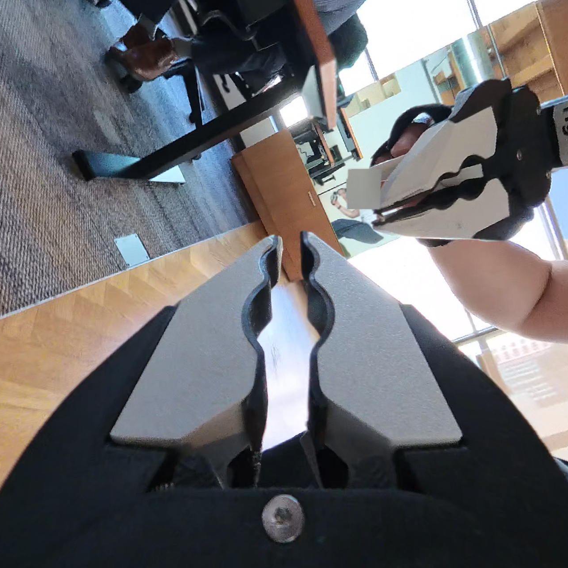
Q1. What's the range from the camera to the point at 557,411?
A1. 3046 millimeters.

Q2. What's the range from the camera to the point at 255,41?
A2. 804 millimeters.

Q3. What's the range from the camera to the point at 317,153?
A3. 3327 millimeters.

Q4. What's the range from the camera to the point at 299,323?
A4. 2307 millimeters.

